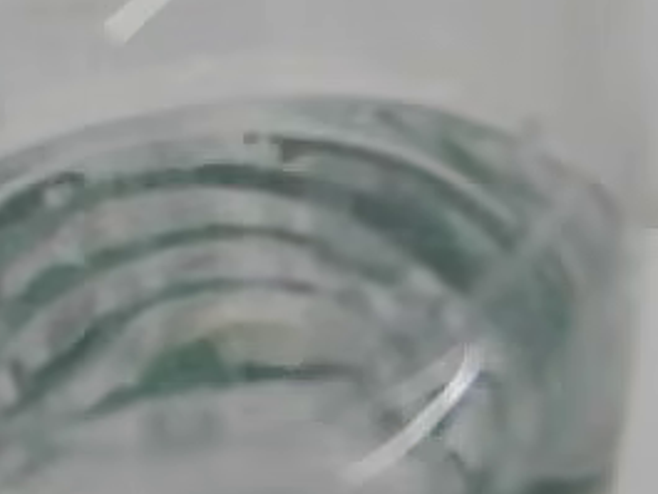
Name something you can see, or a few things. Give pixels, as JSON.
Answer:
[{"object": "bottle", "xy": [170, 450]}]

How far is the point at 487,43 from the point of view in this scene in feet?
1.347

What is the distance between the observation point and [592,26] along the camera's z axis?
0.416m

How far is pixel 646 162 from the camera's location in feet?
1.453

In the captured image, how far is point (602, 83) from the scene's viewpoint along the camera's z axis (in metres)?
0.425

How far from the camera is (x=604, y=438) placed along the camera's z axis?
34.6cm

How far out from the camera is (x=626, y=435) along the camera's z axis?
0.349 meters

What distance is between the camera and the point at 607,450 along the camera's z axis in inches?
13.49

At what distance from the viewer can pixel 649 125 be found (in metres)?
0.434

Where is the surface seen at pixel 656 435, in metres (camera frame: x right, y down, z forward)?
(0.091, 0.053, 0.349)
